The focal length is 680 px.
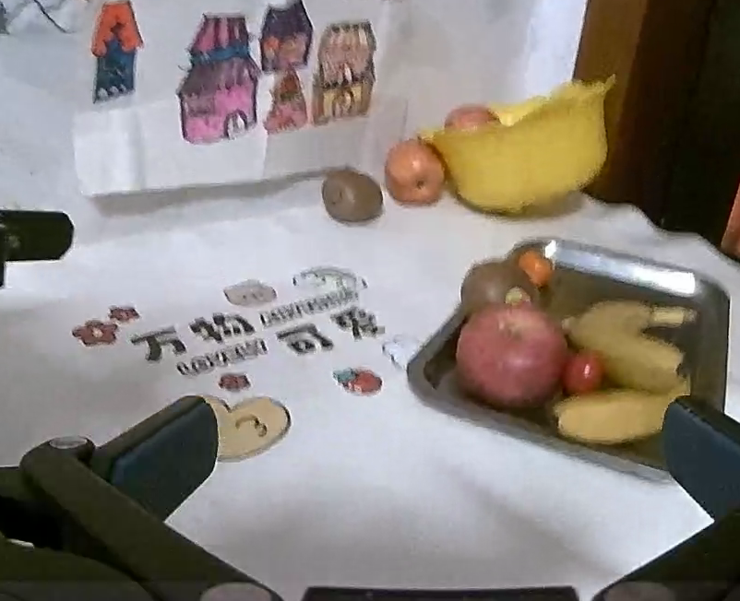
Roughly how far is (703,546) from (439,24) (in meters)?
0.731

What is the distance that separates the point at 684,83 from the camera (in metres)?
0.881

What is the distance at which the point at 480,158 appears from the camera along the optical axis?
667 mm

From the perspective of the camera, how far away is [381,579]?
0.305 metres

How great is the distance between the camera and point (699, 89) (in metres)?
0.901

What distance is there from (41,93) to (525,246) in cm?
44.9

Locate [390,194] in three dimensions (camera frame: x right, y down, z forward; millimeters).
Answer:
(22, -113, 729)

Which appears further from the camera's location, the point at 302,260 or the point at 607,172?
the point at 607,172

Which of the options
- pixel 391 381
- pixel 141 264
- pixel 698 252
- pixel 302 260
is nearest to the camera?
pixel 391 381

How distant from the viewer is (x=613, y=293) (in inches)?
23.26

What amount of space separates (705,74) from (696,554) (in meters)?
1.007

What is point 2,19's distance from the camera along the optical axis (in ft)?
1.395

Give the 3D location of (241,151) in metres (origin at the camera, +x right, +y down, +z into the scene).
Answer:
(-0.118, -0.133, 0.612)

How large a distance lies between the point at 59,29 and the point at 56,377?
26.1 cm

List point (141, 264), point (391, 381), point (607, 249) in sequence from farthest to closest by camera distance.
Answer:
point (607, 249) → point (141, 264) → point (391, 381)

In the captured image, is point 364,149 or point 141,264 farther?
point 364,149

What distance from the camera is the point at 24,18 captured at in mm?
437

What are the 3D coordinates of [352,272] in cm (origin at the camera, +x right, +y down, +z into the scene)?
(-1.5, -2.3, 57.5)

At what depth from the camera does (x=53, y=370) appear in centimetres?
40.3

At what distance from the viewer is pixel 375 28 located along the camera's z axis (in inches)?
25.94

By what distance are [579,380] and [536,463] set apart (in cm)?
5.5

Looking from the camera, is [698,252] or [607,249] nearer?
[607,249]

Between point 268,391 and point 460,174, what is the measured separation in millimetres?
369
